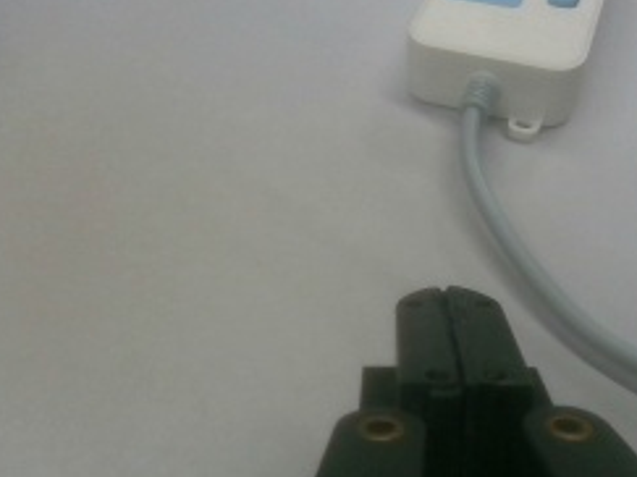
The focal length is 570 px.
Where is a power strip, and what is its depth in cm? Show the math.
Pixel: (507, 30)
Edge pixels: (410, 61), (583, 61)
Size in the image = 583 - 410 = 173 px
True size ≈ 6.6 cm
Distance from the camera = focal length × true size / size in the image = 570 × 6.6 / 173 = 21.7 cm
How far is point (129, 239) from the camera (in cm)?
20.8
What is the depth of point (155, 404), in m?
0.173
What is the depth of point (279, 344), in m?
0.183
